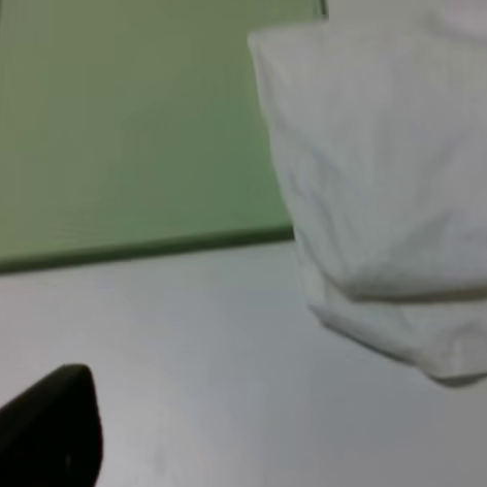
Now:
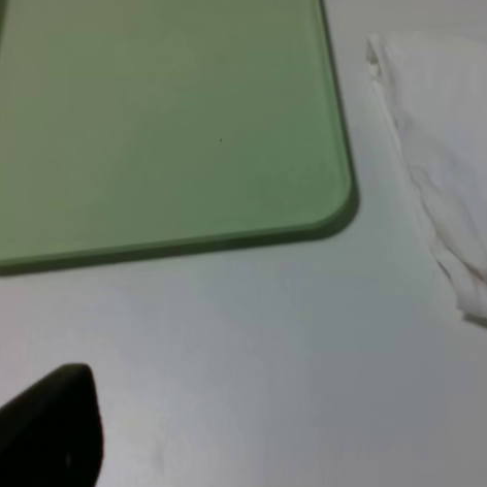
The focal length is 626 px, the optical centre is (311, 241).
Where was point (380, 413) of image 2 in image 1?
[364, 388]
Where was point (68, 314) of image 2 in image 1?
[31, 296]
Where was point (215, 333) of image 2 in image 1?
[188, 311]
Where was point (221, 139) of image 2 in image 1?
[185, 99]
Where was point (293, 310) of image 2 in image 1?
[270, 283]
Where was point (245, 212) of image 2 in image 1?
[214, 178]
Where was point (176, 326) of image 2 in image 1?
[147, 305]
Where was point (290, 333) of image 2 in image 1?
[268, 308]
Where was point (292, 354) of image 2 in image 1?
[271, 330]
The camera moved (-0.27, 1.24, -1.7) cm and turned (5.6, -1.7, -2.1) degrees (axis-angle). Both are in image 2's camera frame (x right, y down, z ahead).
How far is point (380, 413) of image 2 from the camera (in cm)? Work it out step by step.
Same point in image 1: (364, 388)
Lens distortion: small
Without the rotation = (364, 388) rotated by (-5.6, 1.7, 2.1) degrees = (378, 457)
Parallax in y = 457 - 413 = 44 px
Pixels from centre = 457 - 241 = 216 px
Depth = (focal length × move down - pixels from centre × move ahead) / parallax = (626 × 1.24 - 216 × (-1.7)) / 44 = (776.24 - (-367.2)) / 44 = 1143.44 / 44 = 26.0 cm
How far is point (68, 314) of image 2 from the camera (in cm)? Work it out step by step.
Same point in image 1: (31, 296)
Lens distortion: small
Without the rotation = (31, 296) rotated by (-5.6, 1.7, 2.1) degrees = (47, 347)
Parallax in y = 347 - 314 = 33 px
Pixels from centre = 347 - 241 = 106 px
Depth = (focal length × move down - pixels from centre × move ahead) / parallax = (626 × 1.24 - 106 × (-1.7)) / 33 = (776.24 - (-180.2)) / 33 = 956.44 / 33 = 29.0 cm
